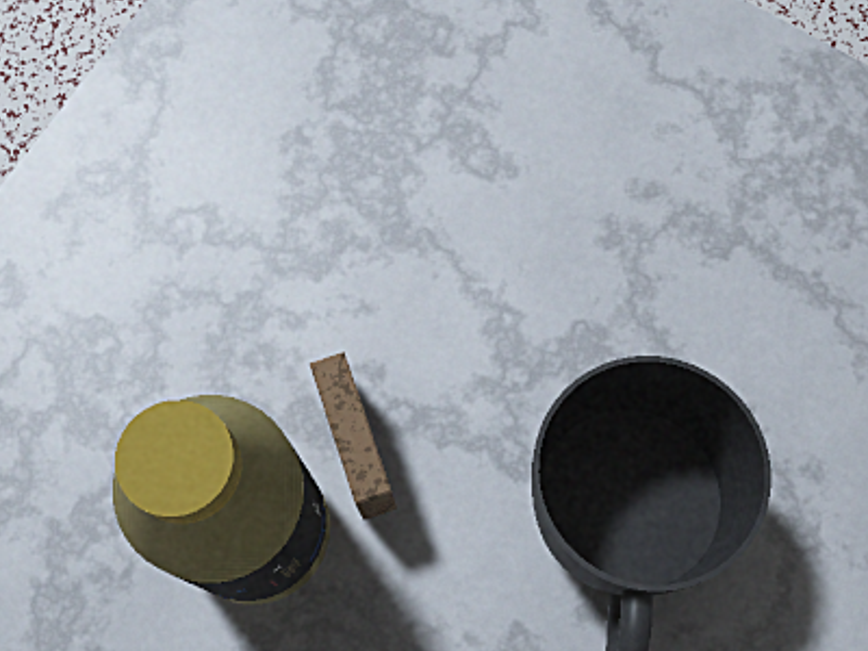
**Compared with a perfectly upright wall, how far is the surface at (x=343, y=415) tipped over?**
90°

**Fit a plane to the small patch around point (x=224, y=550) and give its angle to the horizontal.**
63°

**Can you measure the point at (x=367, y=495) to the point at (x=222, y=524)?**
8 cm

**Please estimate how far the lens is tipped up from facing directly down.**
17°

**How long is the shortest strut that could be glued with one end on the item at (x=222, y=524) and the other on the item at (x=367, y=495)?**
1 cm

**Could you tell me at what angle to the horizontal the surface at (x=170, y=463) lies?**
0°

